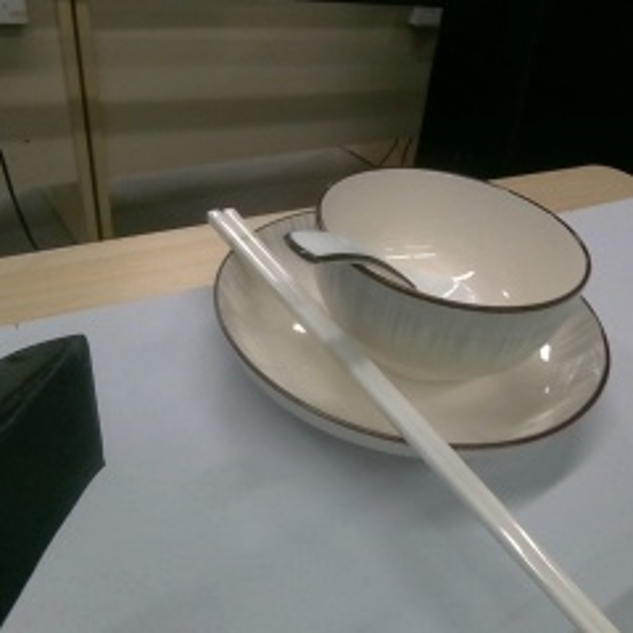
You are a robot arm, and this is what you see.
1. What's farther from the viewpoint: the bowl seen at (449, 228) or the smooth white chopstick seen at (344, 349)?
That would be the bowl.
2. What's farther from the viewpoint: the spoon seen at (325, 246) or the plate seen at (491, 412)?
That would be the plate.
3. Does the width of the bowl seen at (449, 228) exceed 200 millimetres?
no
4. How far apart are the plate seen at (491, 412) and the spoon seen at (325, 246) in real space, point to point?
The distance is about 11.3 centimetres.
